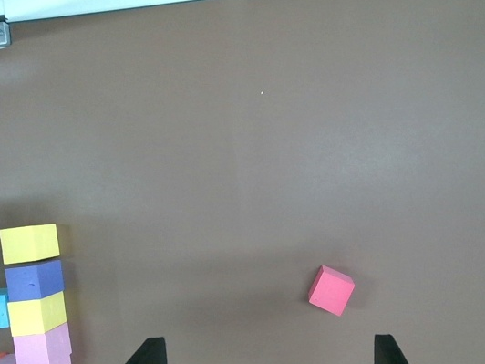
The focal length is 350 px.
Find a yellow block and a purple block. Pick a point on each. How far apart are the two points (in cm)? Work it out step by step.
Yellow block: pixel (27, 244), depth ≈ 61.2 cm
Purple block: pixel (37, 281), depth ≈ 61.6 cm
Gap in the image plane ≈ 6.8 cm
Depth gap = 61.6 - 61.2 = 0.4 cm
Total distance = √(gap in the image plane² + depth gap²) = √(6.8² + 0.4²) = 6.8 cm
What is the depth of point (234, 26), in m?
0.64
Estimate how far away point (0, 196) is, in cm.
67.9
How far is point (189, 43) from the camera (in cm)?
64.7
